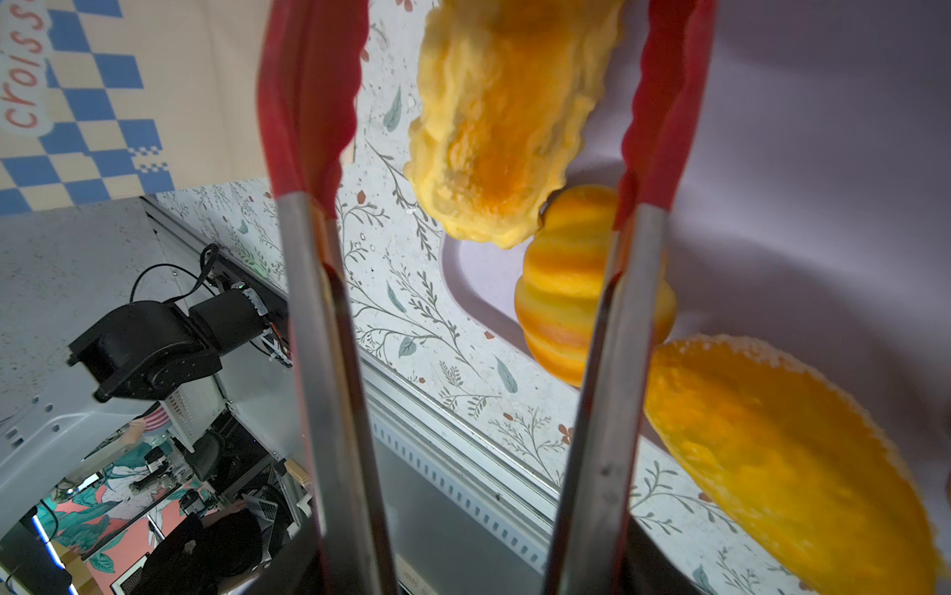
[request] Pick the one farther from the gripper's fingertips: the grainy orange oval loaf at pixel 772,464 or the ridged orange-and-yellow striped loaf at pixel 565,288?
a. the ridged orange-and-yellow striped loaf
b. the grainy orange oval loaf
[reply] b
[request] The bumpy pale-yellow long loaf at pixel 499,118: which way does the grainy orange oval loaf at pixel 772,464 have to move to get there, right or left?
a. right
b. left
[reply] b
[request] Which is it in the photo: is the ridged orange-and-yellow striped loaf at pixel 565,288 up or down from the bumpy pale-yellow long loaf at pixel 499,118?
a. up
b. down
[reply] b
